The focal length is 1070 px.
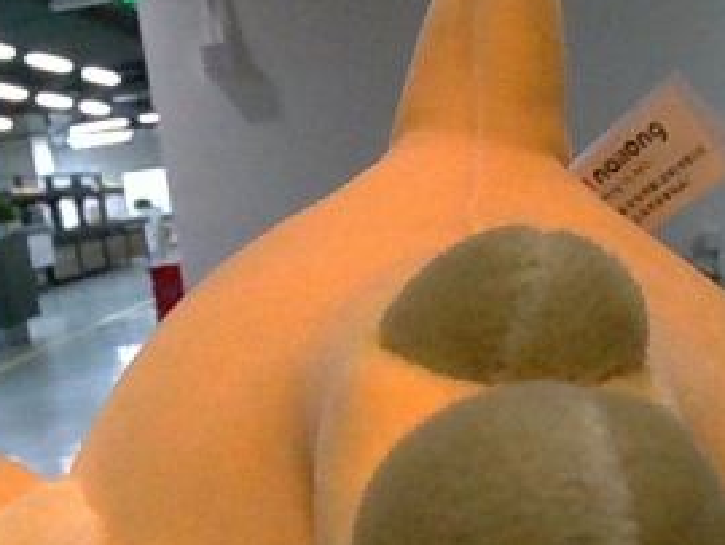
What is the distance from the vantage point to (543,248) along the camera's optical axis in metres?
0.08

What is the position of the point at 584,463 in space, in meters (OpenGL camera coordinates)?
(0.014, -0.012, -0.064)

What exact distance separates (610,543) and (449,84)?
4.95 inches

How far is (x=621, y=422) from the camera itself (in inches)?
2.67

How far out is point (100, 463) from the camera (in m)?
0.14

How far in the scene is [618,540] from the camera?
0.06 metres

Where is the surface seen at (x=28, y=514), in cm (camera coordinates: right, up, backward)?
(-4.4, -3.2, -14.0)

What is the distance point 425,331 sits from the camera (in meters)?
0.08

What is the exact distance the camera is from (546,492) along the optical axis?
0.06m

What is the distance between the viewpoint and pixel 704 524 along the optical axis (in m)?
0.06

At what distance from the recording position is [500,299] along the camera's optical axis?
0.07 metres

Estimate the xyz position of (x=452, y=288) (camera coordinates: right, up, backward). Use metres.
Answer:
(0.007, -0.001, -0.078)

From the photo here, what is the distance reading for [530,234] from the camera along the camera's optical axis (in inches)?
3.11
